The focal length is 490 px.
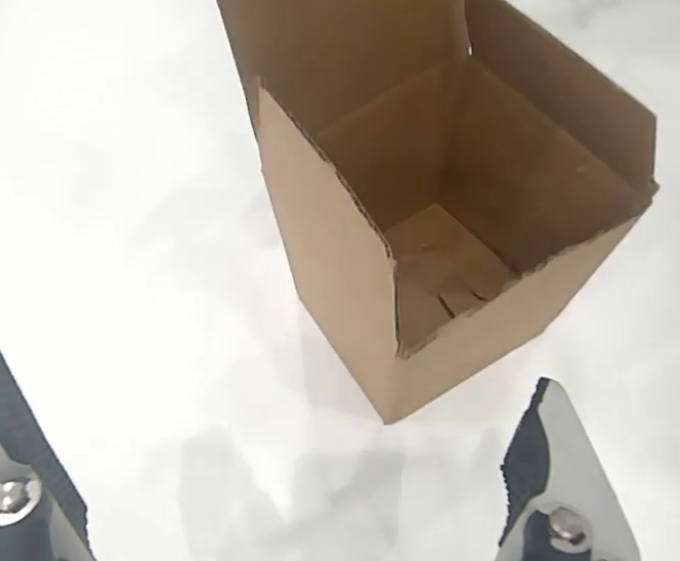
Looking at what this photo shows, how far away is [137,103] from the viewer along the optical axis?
0.302 metres

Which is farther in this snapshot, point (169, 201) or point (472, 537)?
point (169, 201)

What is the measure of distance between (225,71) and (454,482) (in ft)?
0.863

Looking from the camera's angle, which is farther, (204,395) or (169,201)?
(169,201)

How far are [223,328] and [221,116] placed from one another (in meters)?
0.133

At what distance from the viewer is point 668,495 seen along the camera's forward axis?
0.598 feet

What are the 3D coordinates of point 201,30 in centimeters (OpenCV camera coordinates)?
(-8.9, -15.9, 32.9)

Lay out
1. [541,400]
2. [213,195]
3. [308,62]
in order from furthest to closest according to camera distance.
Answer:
[213,195], [308,62], [541,400]

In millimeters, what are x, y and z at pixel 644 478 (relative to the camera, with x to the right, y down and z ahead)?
(117, 75, 186)

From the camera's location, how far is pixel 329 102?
16.7 cm

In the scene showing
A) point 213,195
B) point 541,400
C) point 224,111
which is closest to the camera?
point 541,400

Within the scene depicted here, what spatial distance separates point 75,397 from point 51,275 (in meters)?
0.072

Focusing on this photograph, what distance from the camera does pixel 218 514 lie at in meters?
0.185

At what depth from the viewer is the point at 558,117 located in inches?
6.42

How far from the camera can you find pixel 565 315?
0.725ft

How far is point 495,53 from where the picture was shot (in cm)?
17.0

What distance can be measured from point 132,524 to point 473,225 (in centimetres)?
19.8

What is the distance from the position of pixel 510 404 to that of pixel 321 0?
158mm

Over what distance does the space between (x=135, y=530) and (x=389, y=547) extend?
0.343ft

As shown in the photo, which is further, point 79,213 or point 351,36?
point 79,213

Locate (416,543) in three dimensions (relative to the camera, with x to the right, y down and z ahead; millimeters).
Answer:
(30, 99, 177)

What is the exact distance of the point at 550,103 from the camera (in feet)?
0.536

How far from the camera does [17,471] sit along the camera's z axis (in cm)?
7.5
